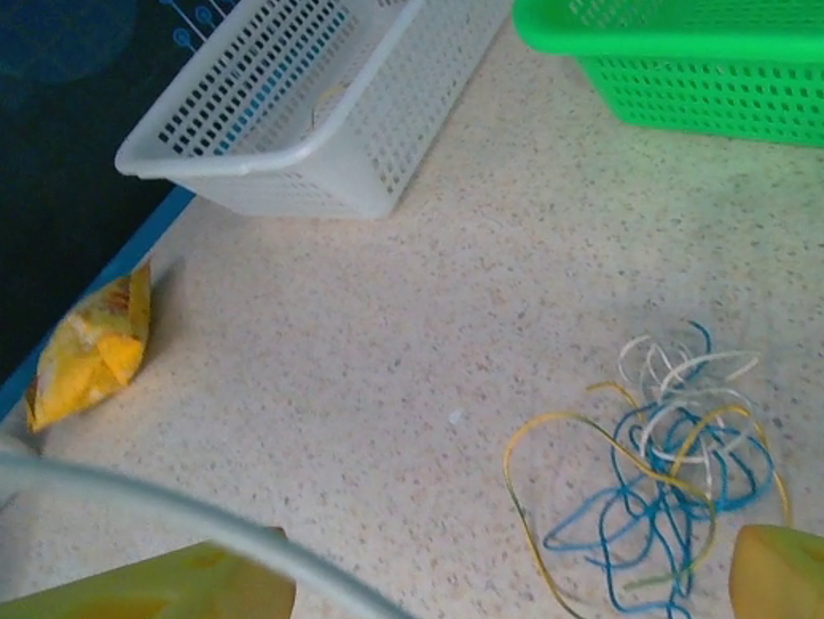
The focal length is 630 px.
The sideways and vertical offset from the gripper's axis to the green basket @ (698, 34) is 8.6 centimeters right and 6.7 centimeters up.
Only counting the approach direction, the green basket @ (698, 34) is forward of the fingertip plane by 24.0 centimeters.
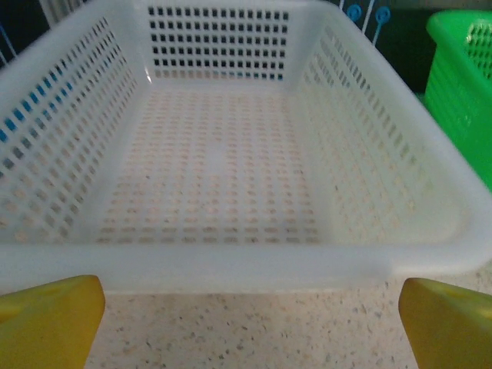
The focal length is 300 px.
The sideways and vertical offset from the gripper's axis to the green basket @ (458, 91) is 19.6 centimeters right and 2.3 centimeters up.
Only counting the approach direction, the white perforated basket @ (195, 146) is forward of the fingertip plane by 22.0 centimeters.
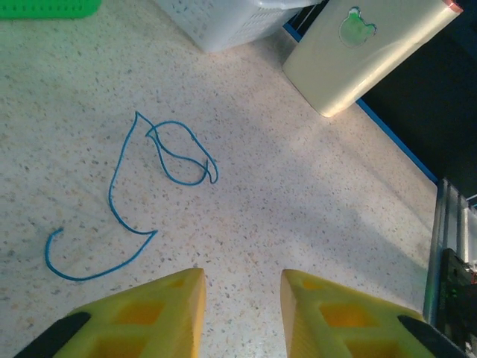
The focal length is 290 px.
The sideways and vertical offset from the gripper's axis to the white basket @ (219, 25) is 2.9 centimeters left and 7.9 centimeters up.
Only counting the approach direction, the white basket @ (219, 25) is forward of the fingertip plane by 31.6 centimeters.
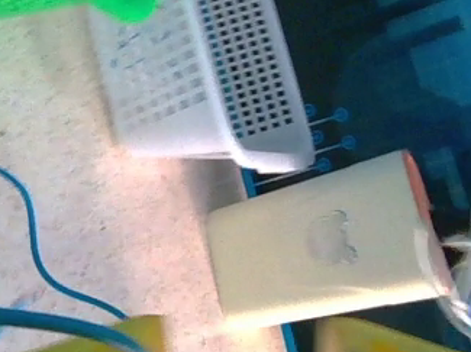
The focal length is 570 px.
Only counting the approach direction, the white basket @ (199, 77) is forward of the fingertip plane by 29.4 centimeters.
